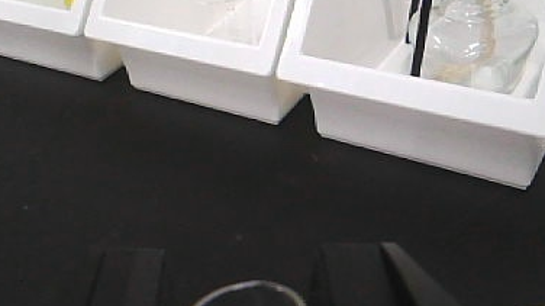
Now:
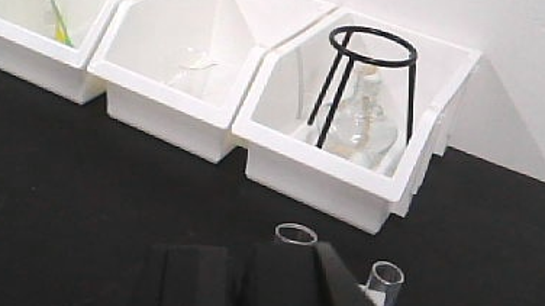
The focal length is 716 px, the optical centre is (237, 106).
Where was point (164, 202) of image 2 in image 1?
[203, 195]
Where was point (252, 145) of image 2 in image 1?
[313, 90]
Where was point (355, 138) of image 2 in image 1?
[473, 48]
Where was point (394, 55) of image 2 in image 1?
out of view
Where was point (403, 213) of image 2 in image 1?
out of view
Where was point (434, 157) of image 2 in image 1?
out of view
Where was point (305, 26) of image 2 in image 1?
out of view
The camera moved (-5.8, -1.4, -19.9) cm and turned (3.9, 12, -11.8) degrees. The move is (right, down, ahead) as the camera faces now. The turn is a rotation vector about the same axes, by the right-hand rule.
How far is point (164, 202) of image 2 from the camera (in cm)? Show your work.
Match in image 1: (203, 195)
Lens distortion: small
Corrected for the turn = (203, 195) rotated by (-3.9, -12, 11.8) degrees = (25, 224)
Disparity in x = 25 - 164 = -139 px
Pixels from centre = 25 - 237 = -212 px
Depth = (focal length · move right - pixels from centre · move ahead) / disparity = (716 · (-5.8) - (-212) · (-19.9)) / (-139) = (-4152.8 - 4218.8) / (-139) = -8371.6 / (-139) = 60.2 cm
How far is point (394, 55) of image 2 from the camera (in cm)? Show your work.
Match in image 1: out of view, so can't triangulate
Depth by eye ≈ 68.2 cm
